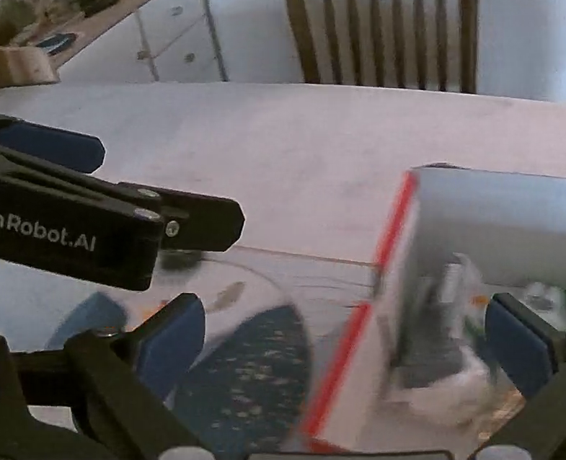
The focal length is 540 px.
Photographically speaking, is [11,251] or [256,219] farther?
[256,219]

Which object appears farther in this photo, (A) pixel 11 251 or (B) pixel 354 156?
(B) pixel 354 156

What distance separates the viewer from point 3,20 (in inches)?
41.51

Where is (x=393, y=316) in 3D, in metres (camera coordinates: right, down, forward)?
(0.072, 0.058, 0.353)

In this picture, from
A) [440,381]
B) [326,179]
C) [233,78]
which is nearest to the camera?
[440,381]

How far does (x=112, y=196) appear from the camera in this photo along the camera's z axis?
0.14 meters

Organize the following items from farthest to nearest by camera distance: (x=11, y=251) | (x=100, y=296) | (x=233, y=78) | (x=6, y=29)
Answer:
(x=233, y=78)
(x=6, y=29)
(x=100, y=296)
(x=11, y=251)

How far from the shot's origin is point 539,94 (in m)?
1.26

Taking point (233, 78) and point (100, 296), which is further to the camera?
point (233, 78)

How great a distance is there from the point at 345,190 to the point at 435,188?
177 millimetres

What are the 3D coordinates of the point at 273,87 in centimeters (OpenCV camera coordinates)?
(-1.5, -19.7, 73.5)

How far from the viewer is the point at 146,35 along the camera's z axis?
1.20 m

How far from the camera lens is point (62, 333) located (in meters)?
0.47

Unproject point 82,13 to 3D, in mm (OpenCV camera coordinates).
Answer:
(-489, -497, 1151)

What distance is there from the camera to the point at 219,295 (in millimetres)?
469

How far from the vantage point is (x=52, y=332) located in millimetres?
474

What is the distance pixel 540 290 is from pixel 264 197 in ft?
0.95

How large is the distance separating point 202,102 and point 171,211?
1.973 ft

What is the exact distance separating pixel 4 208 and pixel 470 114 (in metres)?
0.57

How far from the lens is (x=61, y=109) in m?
0.84

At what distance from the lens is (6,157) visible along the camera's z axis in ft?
0.44

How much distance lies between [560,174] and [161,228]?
1.554 feet

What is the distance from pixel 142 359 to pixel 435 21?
121.9 cm
